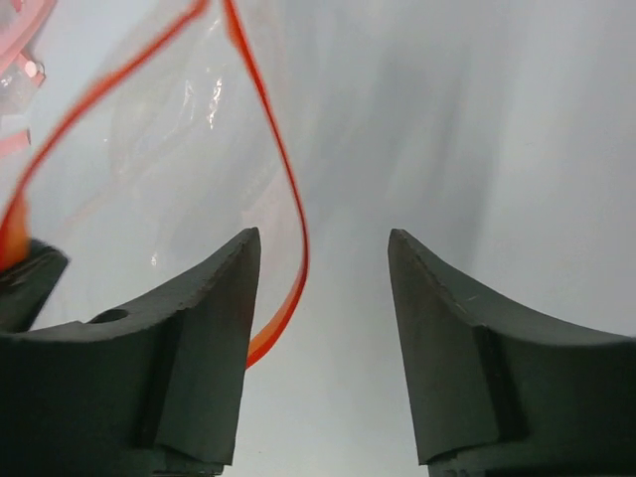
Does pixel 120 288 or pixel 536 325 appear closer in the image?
pixel 536 325

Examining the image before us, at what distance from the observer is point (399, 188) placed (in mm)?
250

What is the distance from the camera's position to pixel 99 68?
1.307ft

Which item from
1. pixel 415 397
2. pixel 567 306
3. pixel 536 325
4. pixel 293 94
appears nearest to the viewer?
pixel 536 325

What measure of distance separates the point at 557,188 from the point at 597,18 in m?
0.092

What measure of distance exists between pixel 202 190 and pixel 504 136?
22.4 centimetres

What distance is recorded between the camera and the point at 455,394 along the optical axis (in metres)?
0.073

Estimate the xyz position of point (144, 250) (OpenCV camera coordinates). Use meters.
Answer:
(-0.158, 0.023, 0.342)

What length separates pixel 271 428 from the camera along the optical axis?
0.270 metres

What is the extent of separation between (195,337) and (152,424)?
0.018 meters

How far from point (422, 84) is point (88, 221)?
1.083ft

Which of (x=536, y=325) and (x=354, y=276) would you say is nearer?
(x=536, y=325)

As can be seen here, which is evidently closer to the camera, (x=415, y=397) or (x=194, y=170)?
(x=415, y=397)

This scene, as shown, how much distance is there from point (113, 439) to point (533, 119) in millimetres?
239

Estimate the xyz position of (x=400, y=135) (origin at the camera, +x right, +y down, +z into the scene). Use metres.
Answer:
(0.049, -0.057, 0.253)

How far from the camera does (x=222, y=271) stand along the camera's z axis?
3.89 inches

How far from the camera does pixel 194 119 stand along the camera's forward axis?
1.096 ft

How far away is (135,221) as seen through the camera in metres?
0.352

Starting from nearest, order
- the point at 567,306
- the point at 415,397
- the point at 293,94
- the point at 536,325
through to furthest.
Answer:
the point at 536,325 < the point at 415,397 < the point at 567,306 < the point at 293,94

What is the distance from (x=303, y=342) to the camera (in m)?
0.267

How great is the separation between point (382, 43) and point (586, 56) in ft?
0.392

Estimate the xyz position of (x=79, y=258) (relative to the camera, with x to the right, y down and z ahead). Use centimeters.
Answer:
(-23.9, 3.4, 38.0)

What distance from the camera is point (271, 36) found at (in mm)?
308
